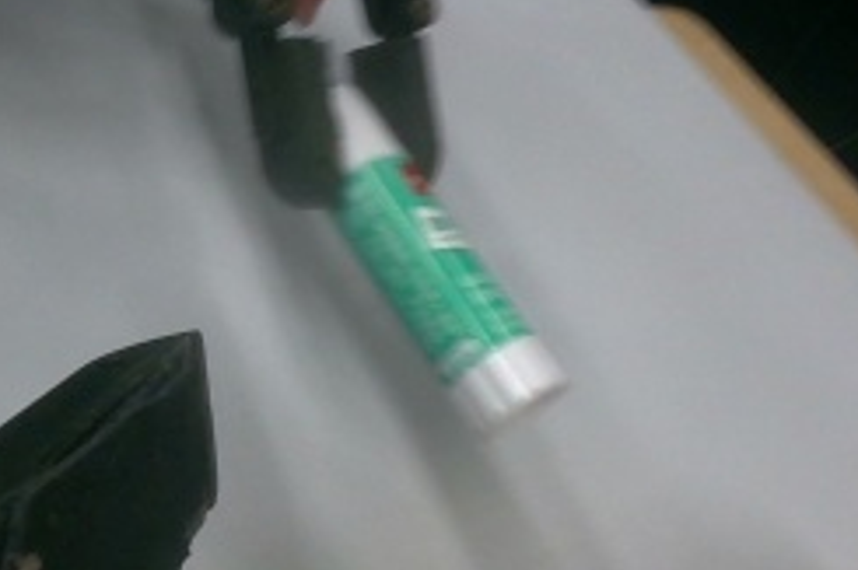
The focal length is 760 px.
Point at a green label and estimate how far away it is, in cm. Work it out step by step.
Location: (429, 271)
Opposite edges: (383, 292), (460, 238)
Apparent span = √((460 − 383)² + (292 − 238)²) = 94 px
True span ≈ 2.2 cm
Distance from the camera = focal length × true span ÷ apparent span = 760 × 2.2 ÷ 94 = 17.8 cm
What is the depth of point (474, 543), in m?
0.239
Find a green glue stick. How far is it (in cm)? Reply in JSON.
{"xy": [499, 372], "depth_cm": 16.7}
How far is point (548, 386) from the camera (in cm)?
17.1
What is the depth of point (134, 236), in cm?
26.3
